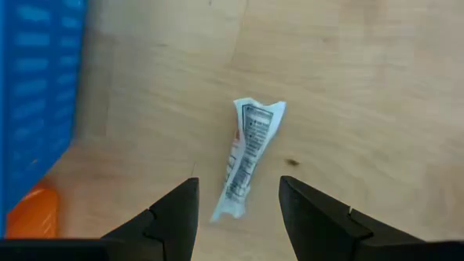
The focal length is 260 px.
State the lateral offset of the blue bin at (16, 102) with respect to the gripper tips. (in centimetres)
6.7 cm to the left, approximately.

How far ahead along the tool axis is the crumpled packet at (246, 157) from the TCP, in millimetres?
Close to 12 mm.

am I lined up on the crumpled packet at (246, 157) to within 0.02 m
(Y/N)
Y

